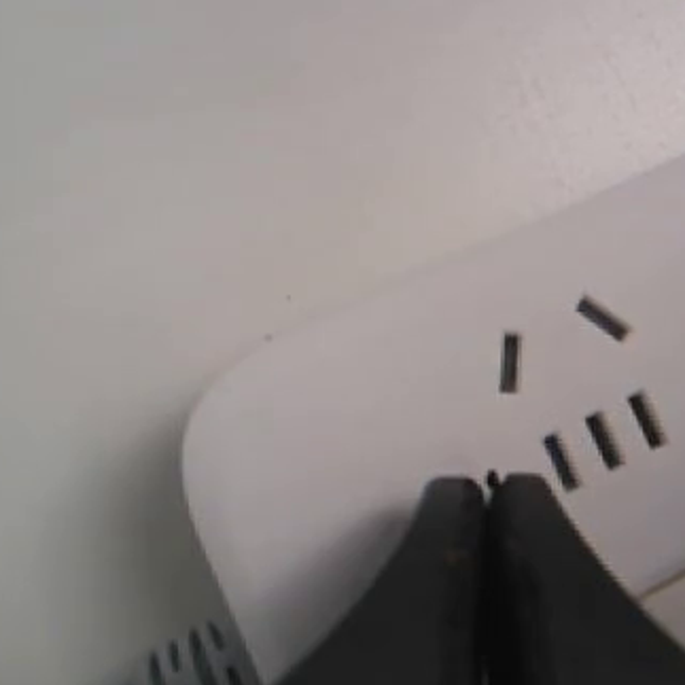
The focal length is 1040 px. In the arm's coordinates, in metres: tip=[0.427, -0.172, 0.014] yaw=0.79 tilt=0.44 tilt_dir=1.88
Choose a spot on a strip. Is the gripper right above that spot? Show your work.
Strip: pixel (374, 391)
Going straight down, the gripper lands at: (429, 538)
Error right in the picture ≈ -0.011 m
Error up in the picture ≈ 0.023 m
Picture right, in the arm's axes = (cos(yaw), sin(yaw)) = (cos(0.79), sin(0.79)) = (0.704, 0.710)
Picture up, in the arm's axes = (-sin(yaw), cos(yaw)) = (-0.710, 0.704)
Move = error right × picture right + error up × picture up = -0.011 × (0.704, 0.710) + 0.023 × (-0.710, 0.704) = (-0.024, 0.008) m
Goal = tip + move = (0.427, -0.172) + (-0.024, 0.008) = (0.403, -0.164) m
Length of the move = √((-0.024)² + 0.008²) = 0.025 m
Lined up (within 0.02 m)? 0.025 ≥ 0.02, so no
